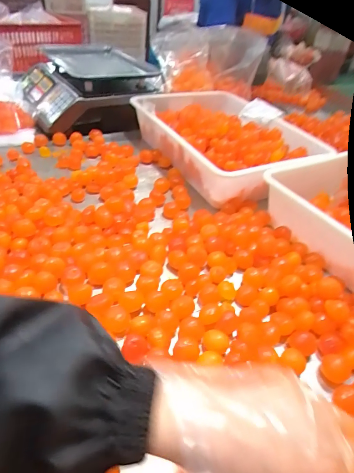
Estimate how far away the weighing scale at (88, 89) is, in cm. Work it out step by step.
Edge pixels: (29, 111), (157, 68)
Physical span ≈ 39.0 cm
Apparent span = √((157 − 29)² + (111 − 68)²) = 135 px
Focal length ≈ 320 px
Depth = focal length × physical span / apparent span = 320 × 39.0 / 135 = 92.4 cm
